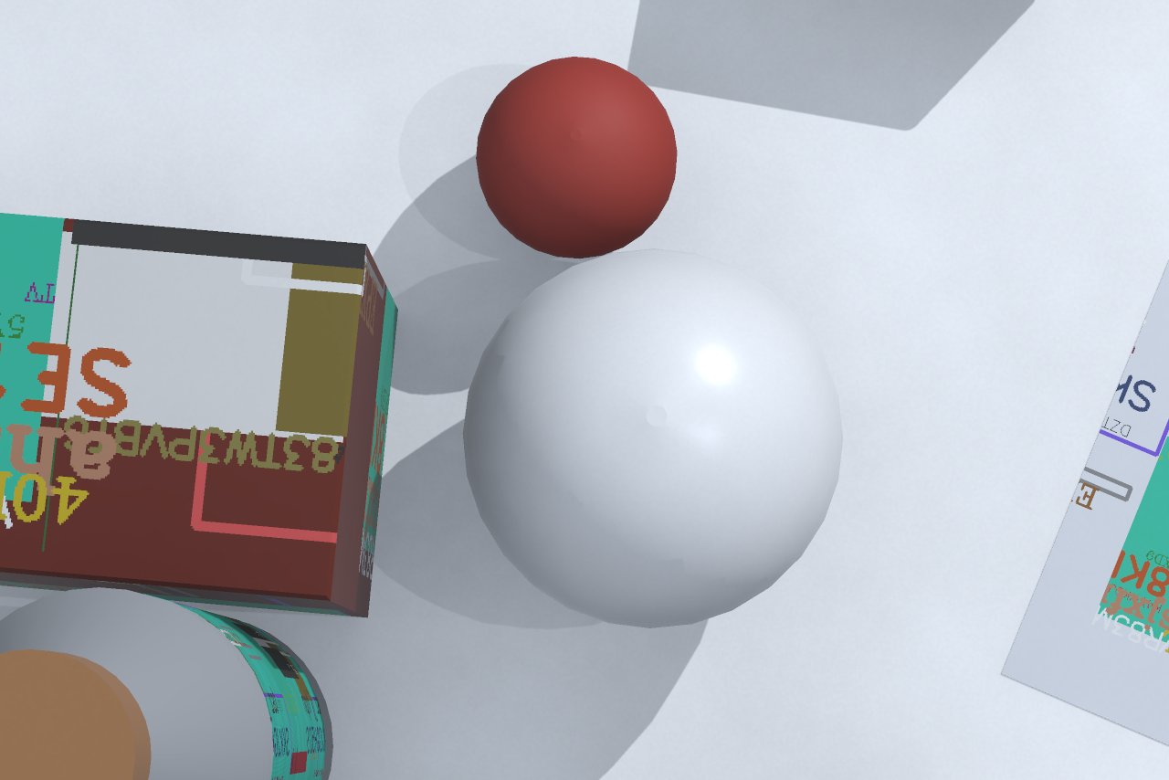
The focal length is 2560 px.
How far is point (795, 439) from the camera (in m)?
0.458
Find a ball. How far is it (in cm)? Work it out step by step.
Pixel: (576, 157)
Opposite edges: (477, 171), (675, 143)
Size in the image = sqrt((675 - 477)^2 + (171 - 143)^2) = 200 px
Actual size ≈ 3.9 cm
Distance from the camera = focal length * actual size / size in the image = 2560 * 3.9 / 200 = 49.9 cm
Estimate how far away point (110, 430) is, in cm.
44.5
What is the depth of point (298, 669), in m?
0.491
